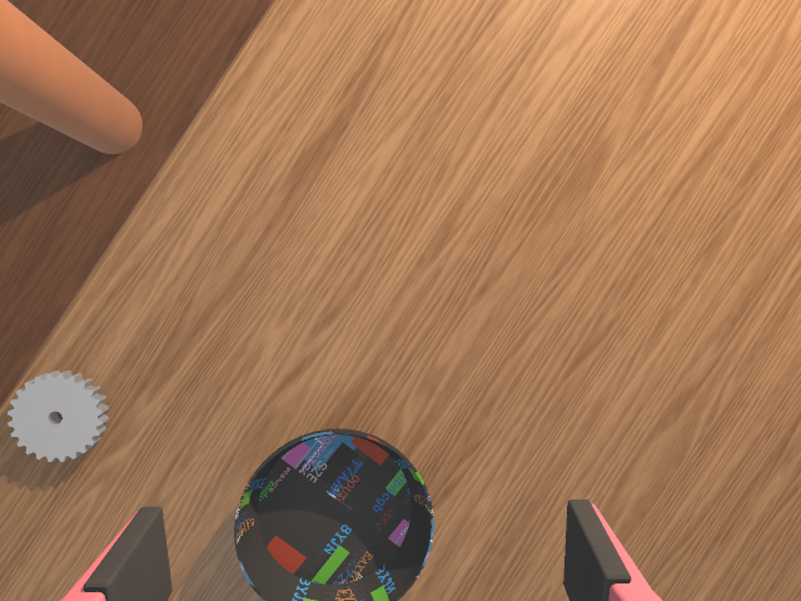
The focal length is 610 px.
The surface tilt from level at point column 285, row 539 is 0°.
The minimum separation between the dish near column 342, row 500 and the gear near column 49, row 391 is 9.1 centimeters.
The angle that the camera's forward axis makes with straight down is 7°.
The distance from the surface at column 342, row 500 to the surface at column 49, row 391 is 18.2 centimeters.
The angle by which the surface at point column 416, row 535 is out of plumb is 21°.
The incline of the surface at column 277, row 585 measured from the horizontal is 72°.
